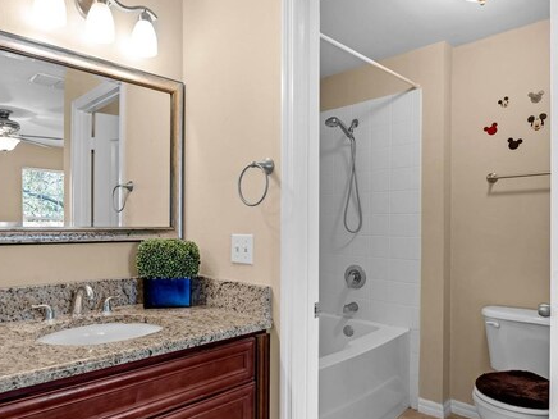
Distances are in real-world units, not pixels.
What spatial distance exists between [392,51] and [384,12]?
1.98 ft

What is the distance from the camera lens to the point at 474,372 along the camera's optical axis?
9.12 ft

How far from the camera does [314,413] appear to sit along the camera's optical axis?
4.99 feet

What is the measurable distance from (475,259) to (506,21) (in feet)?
4.61

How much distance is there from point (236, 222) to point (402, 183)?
168cm

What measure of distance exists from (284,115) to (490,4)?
5.35 feet

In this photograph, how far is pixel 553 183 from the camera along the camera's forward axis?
3.51 feet

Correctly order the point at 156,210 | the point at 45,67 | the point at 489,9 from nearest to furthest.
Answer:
the point at 45,67, the point at 156,210, the point at 489,9

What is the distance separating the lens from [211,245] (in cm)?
177

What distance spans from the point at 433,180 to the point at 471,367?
1.20 metres

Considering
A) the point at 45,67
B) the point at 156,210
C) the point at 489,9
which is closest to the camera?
the point at 45,67

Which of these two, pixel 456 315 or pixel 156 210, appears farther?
pixel 456 315

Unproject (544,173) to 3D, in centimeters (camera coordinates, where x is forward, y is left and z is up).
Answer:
(258, -147, 20)

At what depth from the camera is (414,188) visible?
116 inches

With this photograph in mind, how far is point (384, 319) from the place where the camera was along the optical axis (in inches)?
120

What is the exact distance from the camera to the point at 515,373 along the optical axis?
7.70 feet

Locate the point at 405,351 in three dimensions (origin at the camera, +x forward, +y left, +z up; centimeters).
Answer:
(288, -82, -94)

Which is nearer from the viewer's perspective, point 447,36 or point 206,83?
point 206,83

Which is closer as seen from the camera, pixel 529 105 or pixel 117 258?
pixel 117 258

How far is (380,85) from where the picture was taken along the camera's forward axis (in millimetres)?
3117

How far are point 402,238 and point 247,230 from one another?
1664 mm

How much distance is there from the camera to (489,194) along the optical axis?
2784 mm

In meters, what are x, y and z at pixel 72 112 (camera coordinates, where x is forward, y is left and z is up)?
(1.58, 0.81, 0.38)
